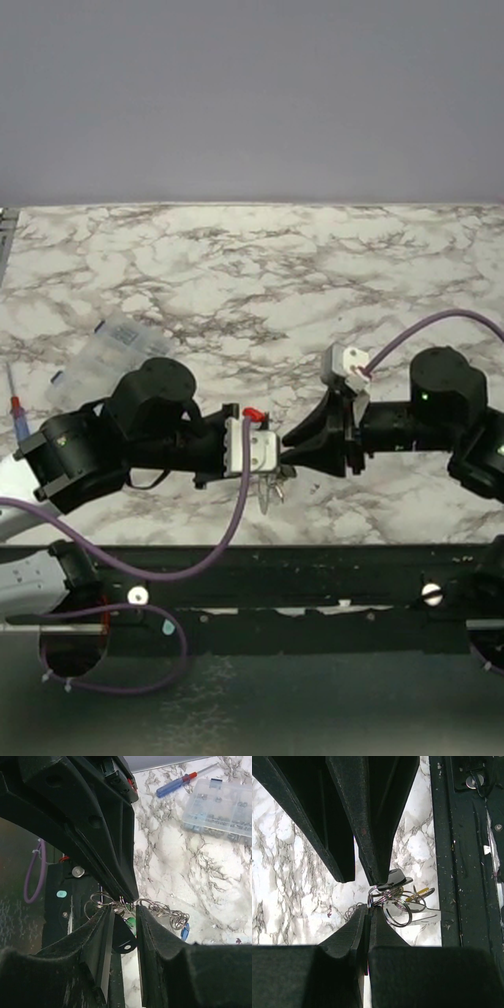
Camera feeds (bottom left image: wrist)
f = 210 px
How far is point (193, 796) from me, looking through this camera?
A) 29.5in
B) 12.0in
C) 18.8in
C

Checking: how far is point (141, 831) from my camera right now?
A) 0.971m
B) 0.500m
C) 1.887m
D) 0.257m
B

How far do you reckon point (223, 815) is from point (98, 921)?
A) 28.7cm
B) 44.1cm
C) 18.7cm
B

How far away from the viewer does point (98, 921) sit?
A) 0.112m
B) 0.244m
A

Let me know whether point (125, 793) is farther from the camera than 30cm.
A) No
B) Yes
A

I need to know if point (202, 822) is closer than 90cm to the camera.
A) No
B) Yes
B

